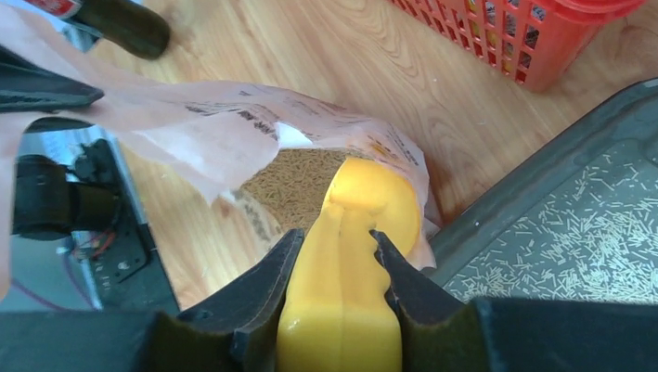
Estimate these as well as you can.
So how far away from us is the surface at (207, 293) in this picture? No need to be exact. 48 cm.
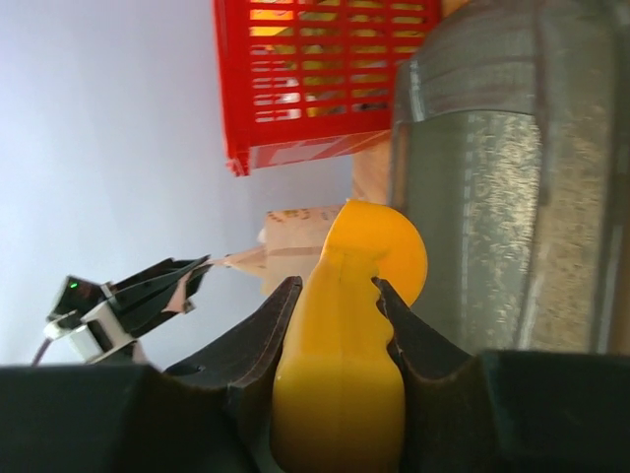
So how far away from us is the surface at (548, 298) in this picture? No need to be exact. 20 cm.
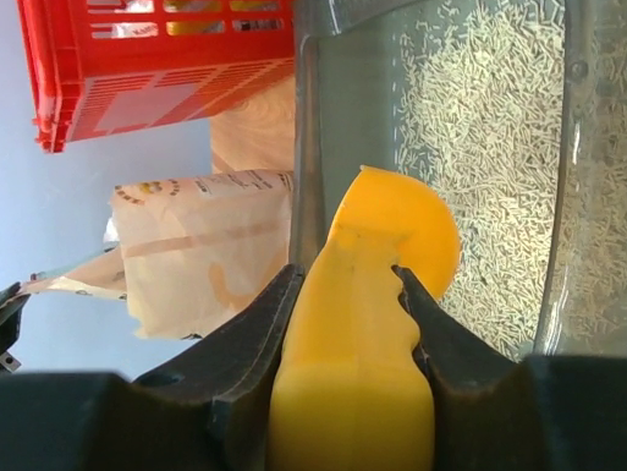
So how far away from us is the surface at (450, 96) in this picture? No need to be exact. 34 cm.
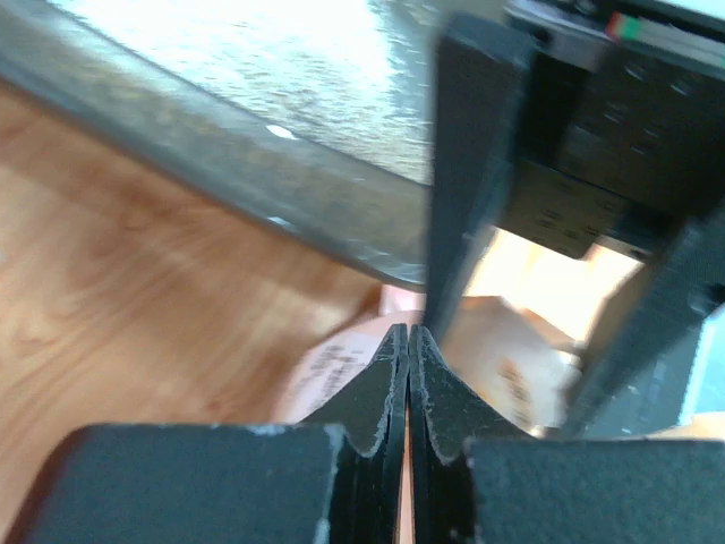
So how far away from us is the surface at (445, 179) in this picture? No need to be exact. 13 cm.
